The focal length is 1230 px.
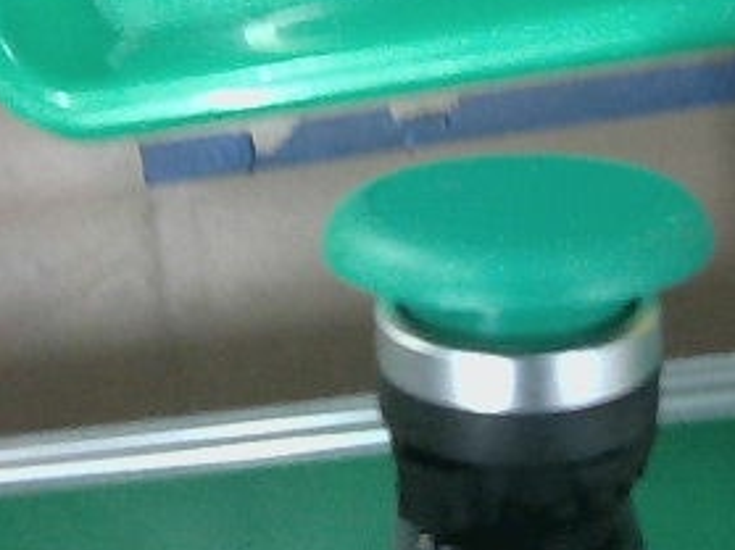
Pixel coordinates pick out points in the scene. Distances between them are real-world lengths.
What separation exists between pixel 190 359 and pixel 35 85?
74 millimetres

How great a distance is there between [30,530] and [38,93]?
90 mm

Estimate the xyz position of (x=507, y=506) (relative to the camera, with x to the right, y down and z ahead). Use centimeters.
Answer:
(1.3, 2.2, 11.6)

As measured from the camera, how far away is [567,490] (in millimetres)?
116

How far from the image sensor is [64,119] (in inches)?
10.12

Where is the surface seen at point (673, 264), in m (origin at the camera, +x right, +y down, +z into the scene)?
(0.029, -0.001, 0.115)

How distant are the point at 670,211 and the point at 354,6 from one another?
0.506ft

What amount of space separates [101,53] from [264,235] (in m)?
0.054

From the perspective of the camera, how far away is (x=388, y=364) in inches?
4.67

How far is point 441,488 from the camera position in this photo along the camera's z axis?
119mm

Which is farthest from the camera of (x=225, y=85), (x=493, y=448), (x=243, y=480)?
(x=225, y=85)

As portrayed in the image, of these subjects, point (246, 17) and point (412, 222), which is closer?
point (412, 222)

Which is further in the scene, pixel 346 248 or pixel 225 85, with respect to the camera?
pixel 225 85

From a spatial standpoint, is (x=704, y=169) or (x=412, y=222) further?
(x=704, y=169)

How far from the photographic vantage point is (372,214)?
12.3 cm

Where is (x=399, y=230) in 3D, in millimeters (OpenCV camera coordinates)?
(3, -4, 119)

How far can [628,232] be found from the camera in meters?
0.115

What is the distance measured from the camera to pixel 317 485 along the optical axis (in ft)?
0.712

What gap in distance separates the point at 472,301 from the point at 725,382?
11.1cm

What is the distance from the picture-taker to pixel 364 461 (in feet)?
0.703

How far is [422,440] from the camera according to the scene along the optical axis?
0.387 feet

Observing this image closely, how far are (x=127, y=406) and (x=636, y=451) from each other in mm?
199

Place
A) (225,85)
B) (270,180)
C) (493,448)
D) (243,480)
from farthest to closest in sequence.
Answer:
(270,180), (225,85), (243,480), (493,448)
